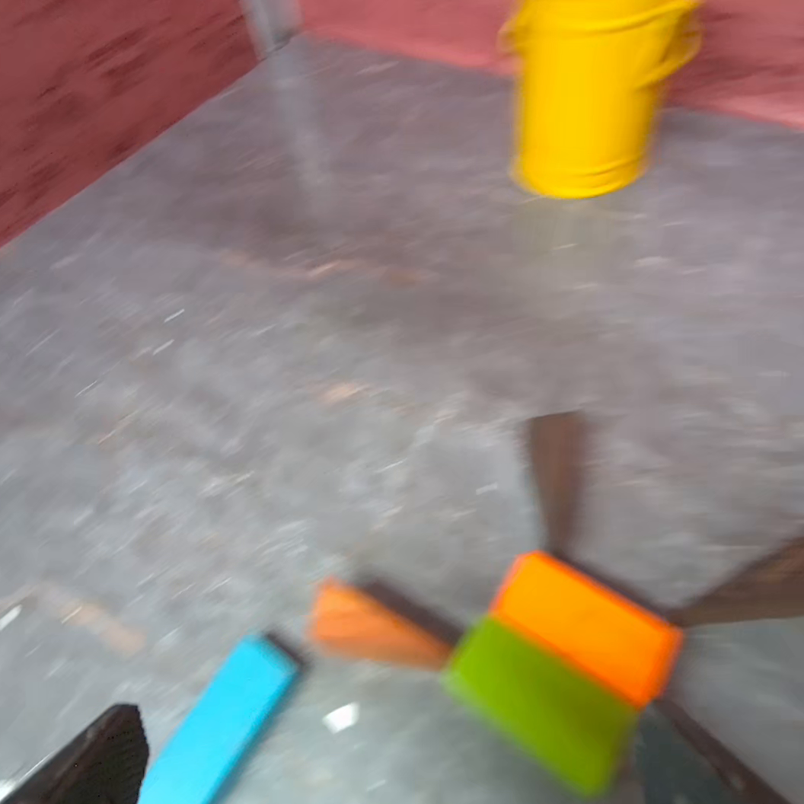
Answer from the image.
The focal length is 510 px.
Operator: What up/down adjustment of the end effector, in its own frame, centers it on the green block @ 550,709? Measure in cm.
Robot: Move 7.2 cm down.
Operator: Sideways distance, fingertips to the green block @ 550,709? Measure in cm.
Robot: About 5.9 cm right.
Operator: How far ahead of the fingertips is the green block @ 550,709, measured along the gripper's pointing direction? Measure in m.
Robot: Roughly 0.063 m.
